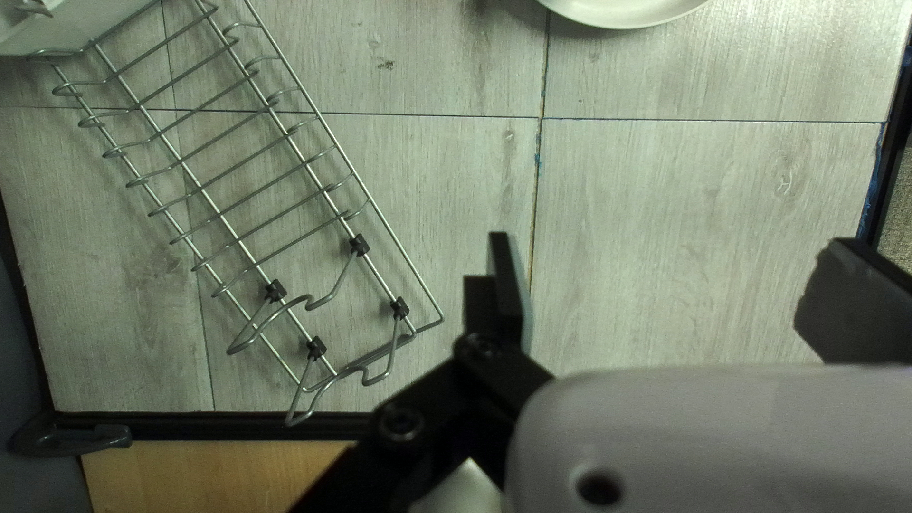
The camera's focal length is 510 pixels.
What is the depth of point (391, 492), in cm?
8.8
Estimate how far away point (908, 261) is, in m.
0.498
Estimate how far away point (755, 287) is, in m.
0.495
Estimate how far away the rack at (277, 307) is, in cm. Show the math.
Actual size ≈ 17.7 cm
Edges: (169, 242), (332, 132)
Apparent size = √((332 - 169)² + (242 - 132)²) = 197 px
Depth = focal length · actual size / apparent size = 510 · 17.7 / 197 = 45.8 cm
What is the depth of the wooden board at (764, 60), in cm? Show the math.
Actual size ≈ 30.2 cm
Edges: (549, 60), (899, 60)
Apparent size = 899 - 549 = 350 px
Depth = focal length · actual size / apparent size = 510 · 30.2 / 350 = 44.0 cm
